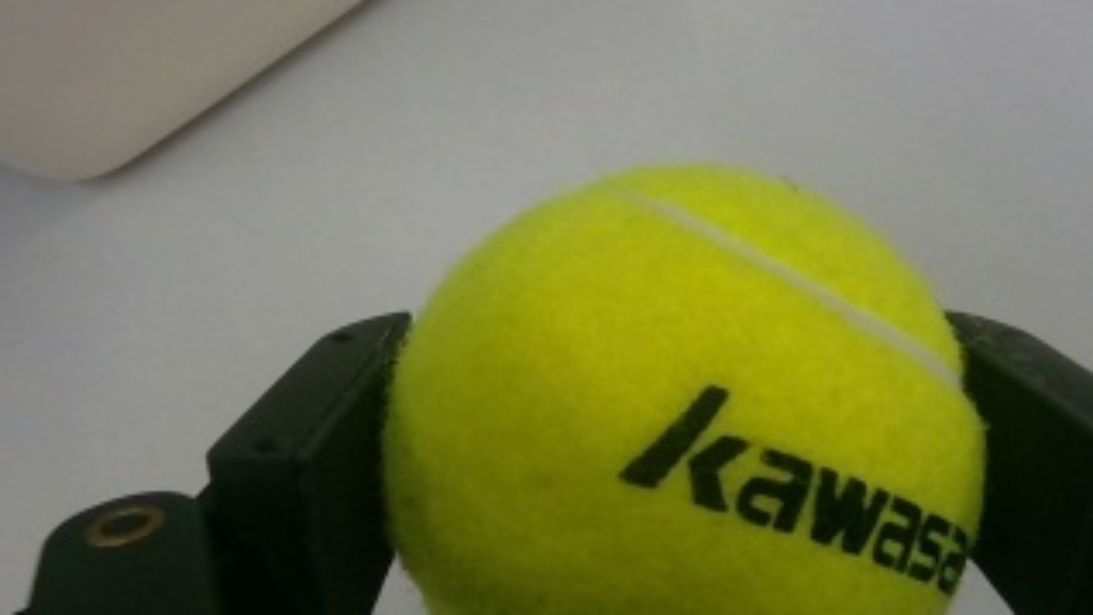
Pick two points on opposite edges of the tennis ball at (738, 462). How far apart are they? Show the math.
Physical size: about 6.2 cm
Opposite edges: (386, 462), (981, 462)
Apparent size = 981 - 386 = 595 px
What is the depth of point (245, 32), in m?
0.244
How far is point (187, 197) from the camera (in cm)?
26.0
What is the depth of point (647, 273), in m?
0.068
